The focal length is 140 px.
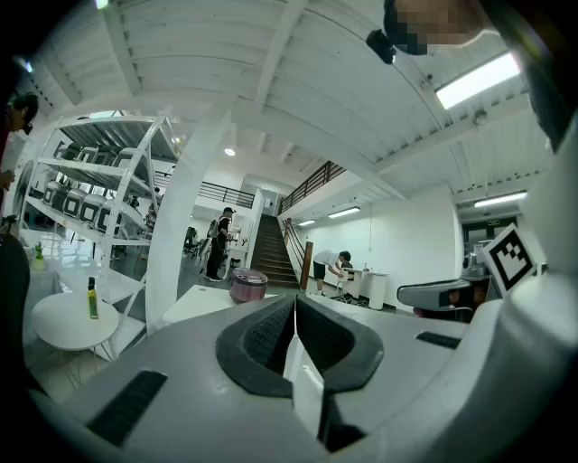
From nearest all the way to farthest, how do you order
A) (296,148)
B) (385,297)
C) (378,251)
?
(385,297) → (378,251) → (296,148)

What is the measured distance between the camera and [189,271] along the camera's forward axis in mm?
2762

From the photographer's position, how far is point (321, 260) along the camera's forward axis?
300.2 centimetres

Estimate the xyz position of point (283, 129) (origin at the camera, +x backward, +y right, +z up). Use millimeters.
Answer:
(-1496, -117, 1259)

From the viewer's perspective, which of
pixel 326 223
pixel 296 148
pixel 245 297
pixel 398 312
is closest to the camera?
pixel 245 297

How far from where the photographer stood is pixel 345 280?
110.79 inches

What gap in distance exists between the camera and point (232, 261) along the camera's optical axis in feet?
13.233

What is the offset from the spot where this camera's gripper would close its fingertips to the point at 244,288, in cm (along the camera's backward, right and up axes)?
(-67.8, -30.9, -32.2)

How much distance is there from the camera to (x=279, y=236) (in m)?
5.173

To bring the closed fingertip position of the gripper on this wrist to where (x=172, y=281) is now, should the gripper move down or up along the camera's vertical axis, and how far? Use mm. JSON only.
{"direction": "down", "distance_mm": 420}

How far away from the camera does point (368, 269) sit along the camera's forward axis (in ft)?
9.414

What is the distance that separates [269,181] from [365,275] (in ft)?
22.796

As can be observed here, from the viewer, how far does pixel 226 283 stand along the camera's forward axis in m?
2.680

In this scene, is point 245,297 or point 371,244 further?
point 371,244

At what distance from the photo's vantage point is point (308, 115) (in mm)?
1440

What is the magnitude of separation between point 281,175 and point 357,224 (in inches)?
221.07

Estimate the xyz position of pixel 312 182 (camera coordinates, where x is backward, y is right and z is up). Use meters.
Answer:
(-4.823, 0.724, 1.729)

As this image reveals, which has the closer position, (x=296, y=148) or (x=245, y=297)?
(x=245, y=297)

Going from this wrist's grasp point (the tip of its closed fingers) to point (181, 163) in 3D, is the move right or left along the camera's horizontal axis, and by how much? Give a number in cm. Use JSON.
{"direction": "left", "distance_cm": 99.5}

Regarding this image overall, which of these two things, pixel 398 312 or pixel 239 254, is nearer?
pixel 398 312

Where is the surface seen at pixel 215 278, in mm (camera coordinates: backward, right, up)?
(-2658, -1688, -1095)

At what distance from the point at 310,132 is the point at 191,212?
1723 millimetres

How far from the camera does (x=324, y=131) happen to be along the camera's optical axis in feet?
5.434

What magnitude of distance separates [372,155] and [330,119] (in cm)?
93.6

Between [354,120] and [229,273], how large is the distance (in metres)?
4.190

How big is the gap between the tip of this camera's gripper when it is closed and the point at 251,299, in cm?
83.6

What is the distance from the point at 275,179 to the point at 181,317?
7868 mm
